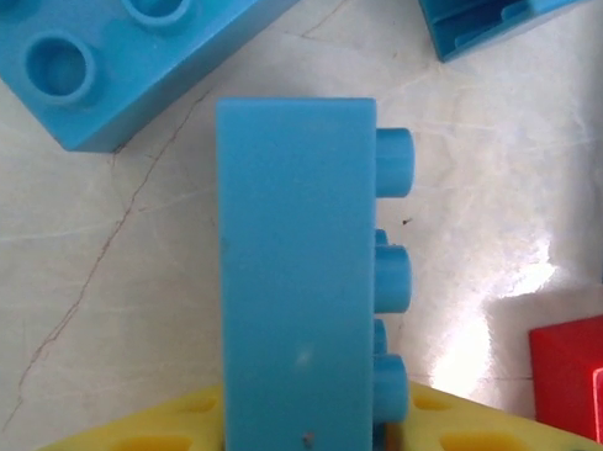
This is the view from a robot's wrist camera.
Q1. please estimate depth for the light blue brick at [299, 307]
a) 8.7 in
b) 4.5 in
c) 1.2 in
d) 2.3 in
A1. d

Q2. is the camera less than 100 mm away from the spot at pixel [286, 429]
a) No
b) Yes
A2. b

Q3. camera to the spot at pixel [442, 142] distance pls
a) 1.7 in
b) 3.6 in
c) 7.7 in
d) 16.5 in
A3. b

